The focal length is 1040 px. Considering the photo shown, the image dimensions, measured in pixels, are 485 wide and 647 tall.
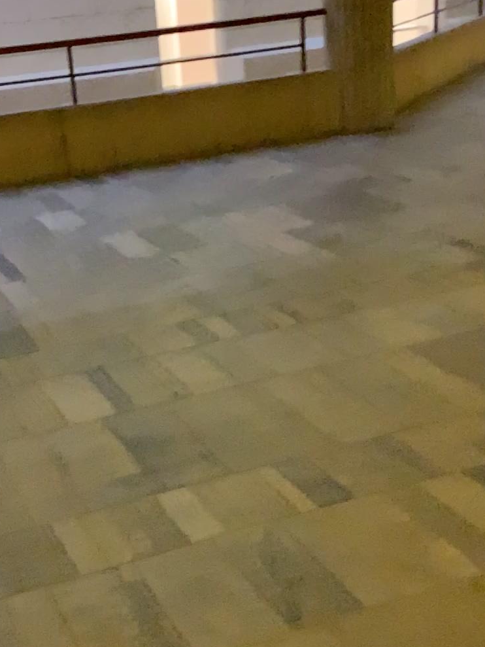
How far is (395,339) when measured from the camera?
4.01 metres

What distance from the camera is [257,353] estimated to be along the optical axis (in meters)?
3.94

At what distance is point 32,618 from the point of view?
238 centimetres

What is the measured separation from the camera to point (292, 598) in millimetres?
2414

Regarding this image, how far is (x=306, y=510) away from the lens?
2795mm

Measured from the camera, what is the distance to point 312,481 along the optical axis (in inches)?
116

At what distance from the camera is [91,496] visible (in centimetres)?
294

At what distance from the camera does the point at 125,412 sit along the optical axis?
348 centimetres

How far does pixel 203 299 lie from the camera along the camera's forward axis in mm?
4608
